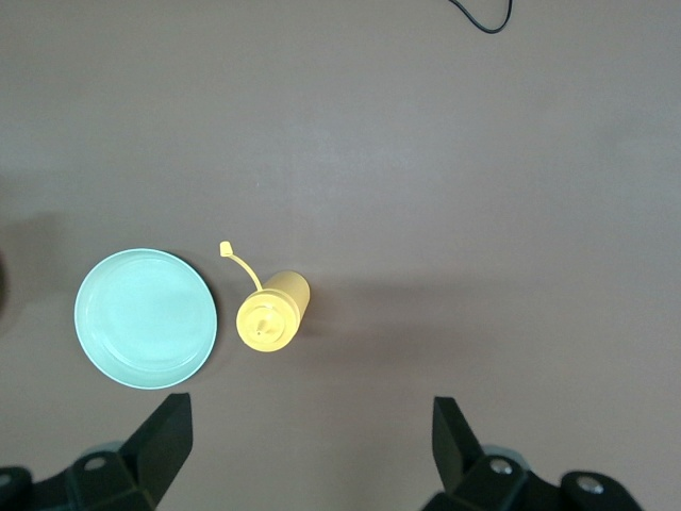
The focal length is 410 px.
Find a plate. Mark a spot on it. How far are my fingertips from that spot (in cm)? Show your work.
Where the fingertips would meet: pixel (315, 407), depth ≈ 16.4 cm
Plate: pixel (145, 314), depth ≈ 58.2 cm
Forward = object depth − fingertip depth = 58.2 − 16.4 = 41.8 cm
Right of the fingertips ≈ -27.0 cm
Down from the fingertips ≈ 2.2 cm
Distance = √(forward² + right² + down²) = √(41.8² + (-27.0)² + 2.2²) = 49.8 cm
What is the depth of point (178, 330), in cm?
58.4
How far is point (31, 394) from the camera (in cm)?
60.6
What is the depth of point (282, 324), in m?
0.41
